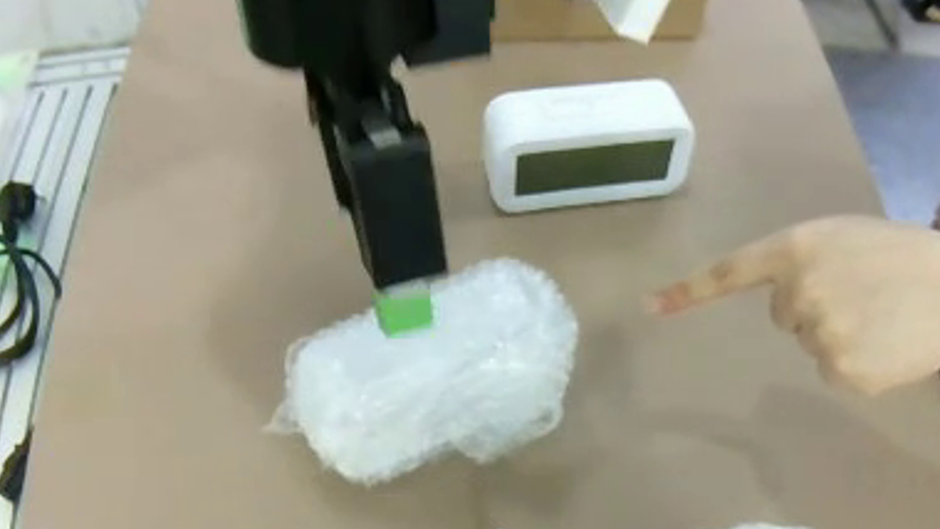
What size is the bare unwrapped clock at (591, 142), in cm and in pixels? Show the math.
Physical span ~ 14.1 cm
Opposite edges: (482, 157), (693, 130)
Span in pixels = sqrt((693 - 482)**2 + (157 - 130)**2) = 213 px
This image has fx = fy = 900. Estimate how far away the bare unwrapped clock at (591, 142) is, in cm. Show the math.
Depth = focal length * physical span / span in pixels = 900 * 14.1 / 213 = 59.6 cm
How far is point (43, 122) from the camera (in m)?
0.826
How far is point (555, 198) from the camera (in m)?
0.606
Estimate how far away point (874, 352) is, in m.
0.372
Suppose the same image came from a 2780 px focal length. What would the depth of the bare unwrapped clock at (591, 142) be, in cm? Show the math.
Depth = focal length * physical span / span in pixels = 2780 * 14.1 / 213 = 184.0 cm
